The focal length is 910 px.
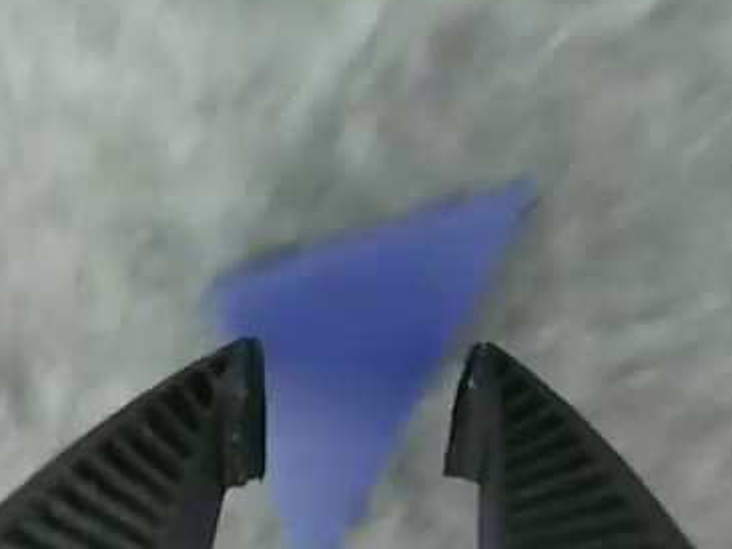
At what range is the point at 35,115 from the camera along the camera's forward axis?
13.2cm

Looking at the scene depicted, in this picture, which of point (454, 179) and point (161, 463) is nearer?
point (161, 463)

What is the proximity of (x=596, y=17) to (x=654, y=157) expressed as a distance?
0.87 inches

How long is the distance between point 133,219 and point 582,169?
0.221 ft

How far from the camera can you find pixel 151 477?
99mm

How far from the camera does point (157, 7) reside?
0.423 feet

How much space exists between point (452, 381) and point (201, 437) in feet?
0.16

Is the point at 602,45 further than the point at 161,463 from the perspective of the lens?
Yes

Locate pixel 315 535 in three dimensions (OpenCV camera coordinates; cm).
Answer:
(-0.8, 4.1, 14.6)

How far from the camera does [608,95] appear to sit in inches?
5.25

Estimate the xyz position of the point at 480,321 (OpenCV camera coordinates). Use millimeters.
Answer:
(17, 7, 141)

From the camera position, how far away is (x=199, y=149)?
0.439 feet

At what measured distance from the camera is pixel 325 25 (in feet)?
0.42

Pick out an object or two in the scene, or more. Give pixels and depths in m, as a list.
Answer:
- loose triangle (363, 291): 0.135 m

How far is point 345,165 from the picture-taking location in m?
0.13

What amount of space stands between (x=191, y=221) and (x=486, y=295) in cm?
4.6

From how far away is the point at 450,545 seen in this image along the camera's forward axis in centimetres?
14.9
